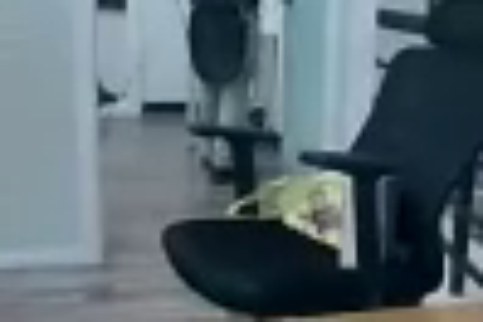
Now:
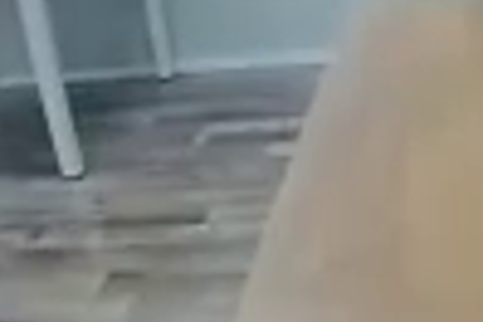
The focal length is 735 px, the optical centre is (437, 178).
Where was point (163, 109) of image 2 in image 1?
out of view
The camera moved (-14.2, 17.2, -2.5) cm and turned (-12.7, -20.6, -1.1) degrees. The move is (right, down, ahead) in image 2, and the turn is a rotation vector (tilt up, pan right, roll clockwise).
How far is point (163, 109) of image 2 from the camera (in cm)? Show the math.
Match in image 1: out of view, so can't triangulate
Depth by eye: about 260.6 cm
